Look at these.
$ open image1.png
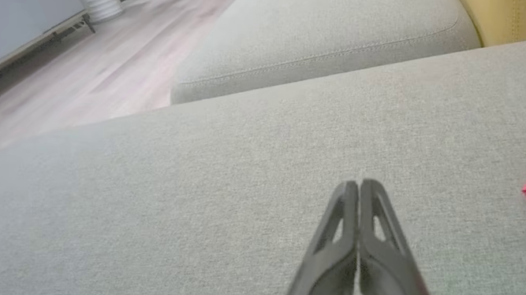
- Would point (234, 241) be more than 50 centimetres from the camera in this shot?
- No
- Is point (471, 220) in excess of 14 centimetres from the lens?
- Yes
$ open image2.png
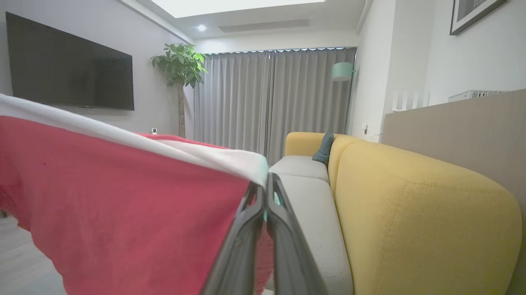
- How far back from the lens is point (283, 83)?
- About 369.9 centimetres
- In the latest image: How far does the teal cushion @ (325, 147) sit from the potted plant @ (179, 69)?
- About 256.2 centimetres
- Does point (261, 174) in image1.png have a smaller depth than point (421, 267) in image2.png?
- Yes
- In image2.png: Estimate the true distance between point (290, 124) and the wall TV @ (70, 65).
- About 308.2 centimetres
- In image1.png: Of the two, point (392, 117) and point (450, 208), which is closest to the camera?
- Point (450, 208)
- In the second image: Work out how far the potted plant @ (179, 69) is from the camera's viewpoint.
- About 317.3 centimetres
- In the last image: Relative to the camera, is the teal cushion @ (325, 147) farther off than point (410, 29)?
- Yes
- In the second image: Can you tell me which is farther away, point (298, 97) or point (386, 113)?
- Point (298, 97)
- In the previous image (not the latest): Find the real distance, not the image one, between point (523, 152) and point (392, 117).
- About 11.7 centimetres
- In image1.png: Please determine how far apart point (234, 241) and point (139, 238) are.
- About 8.6 centimetres
